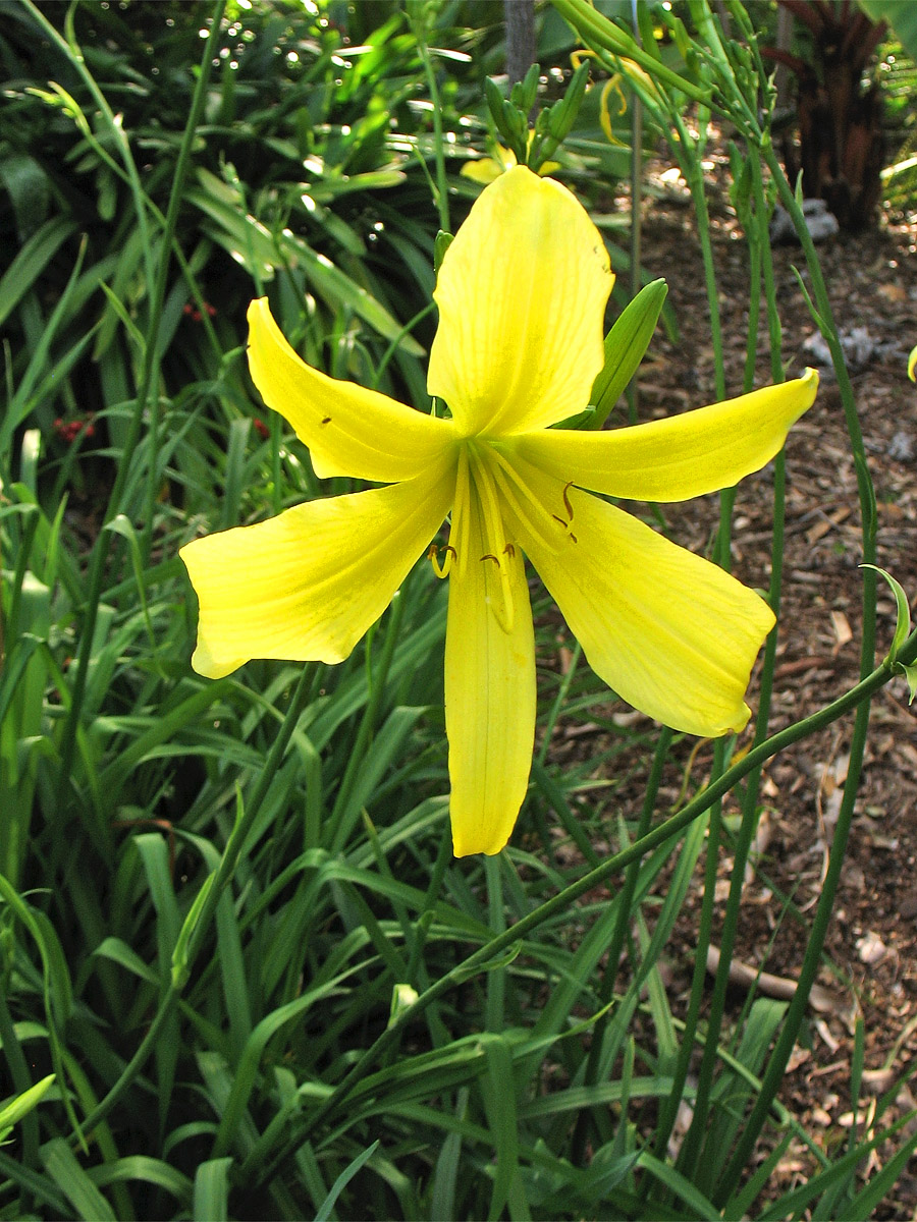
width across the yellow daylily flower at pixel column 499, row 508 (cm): 12
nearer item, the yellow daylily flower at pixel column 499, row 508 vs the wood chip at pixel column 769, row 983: yellow daylily flower
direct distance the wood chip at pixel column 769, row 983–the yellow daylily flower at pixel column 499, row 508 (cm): 30
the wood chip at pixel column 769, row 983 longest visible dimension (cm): 5
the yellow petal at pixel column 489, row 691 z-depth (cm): 30
